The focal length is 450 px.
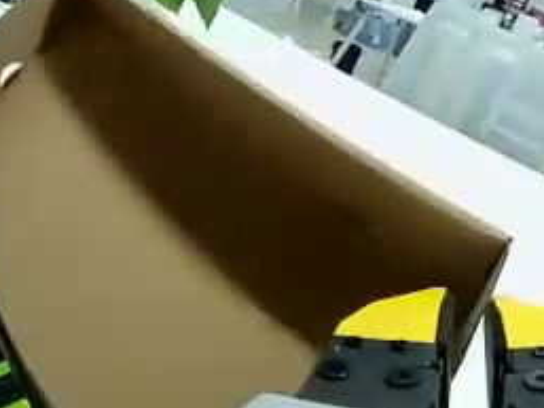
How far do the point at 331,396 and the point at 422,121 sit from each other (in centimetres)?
90.9

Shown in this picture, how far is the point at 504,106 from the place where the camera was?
35.23 inches

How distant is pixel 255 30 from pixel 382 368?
3.929ft

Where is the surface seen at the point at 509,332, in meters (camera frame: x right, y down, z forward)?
(0.047, 0.030, 0.083)

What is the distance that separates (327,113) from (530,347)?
741 millimetres

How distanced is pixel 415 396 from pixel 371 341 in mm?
20

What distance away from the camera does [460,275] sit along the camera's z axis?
14.0cm

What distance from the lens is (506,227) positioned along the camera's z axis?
22.52 inches

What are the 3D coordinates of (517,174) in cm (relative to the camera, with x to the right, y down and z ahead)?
(46.9, -4.7, 76.5)

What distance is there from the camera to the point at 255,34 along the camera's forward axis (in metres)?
1.118

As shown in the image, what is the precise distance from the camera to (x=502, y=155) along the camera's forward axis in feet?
2.971

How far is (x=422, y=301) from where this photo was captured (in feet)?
0.339

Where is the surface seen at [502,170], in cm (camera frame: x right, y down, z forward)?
(43.9, -5.7, 77.2)

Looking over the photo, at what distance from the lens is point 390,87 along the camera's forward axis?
105.2 centimetres

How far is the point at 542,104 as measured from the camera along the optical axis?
0.842 m

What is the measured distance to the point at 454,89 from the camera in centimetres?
96.3
